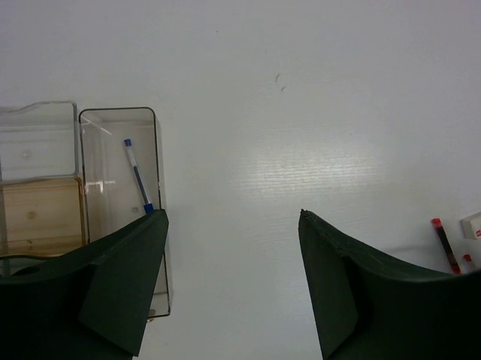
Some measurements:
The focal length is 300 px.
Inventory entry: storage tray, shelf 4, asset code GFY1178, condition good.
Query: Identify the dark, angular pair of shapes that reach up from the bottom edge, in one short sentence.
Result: They are the fingers of a gripper.
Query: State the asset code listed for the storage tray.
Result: GFY1178
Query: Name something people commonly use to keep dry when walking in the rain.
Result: An umbrella
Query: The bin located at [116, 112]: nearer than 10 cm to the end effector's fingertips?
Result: No
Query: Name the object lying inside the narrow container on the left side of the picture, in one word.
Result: Pen
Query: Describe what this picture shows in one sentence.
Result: A gripper with two dark fingers is above a white surface, with clear containers on the left, one of them holding a slim blue and white item, and a few small red, black and white items at the right edge.
